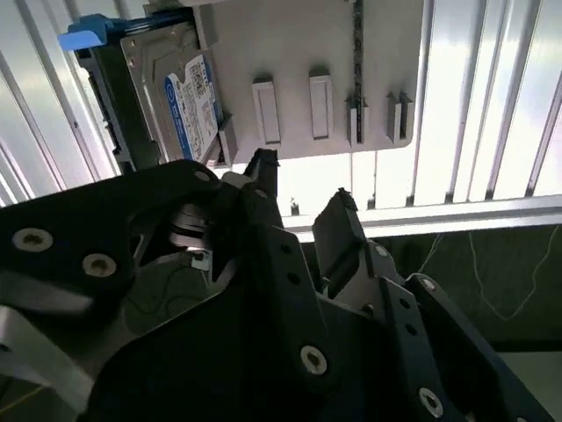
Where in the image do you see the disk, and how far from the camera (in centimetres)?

(187,98), 21.7 cm

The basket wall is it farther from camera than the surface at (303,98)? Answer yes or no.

The camera can't see the basket wall from here.

